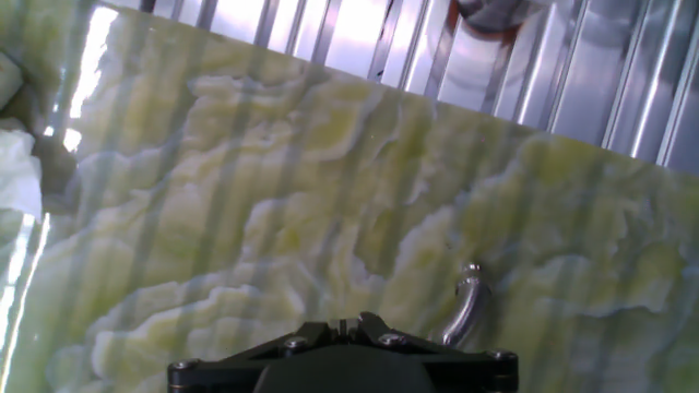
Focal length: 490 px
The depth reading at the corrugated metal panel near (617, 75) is 33.5 cm.
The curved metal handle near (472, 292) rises 4.4 cm from the tabletop.
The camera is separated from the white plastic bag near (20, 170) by 31.6 cm.
